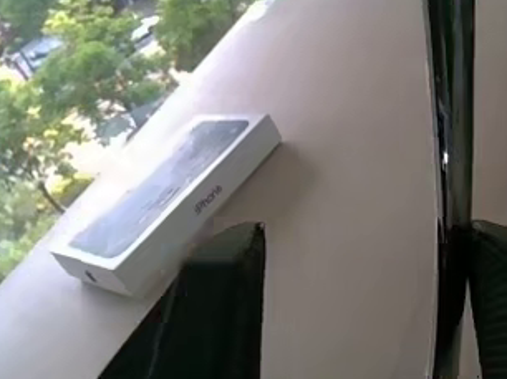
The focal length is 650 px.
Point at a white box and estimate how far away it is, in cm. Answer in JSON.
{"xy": [136, 240], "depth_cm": 43.2}
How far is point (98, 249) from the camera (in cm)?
44.7
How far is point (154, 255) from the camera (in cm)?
43.9
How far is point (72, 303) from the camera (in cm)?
45.7
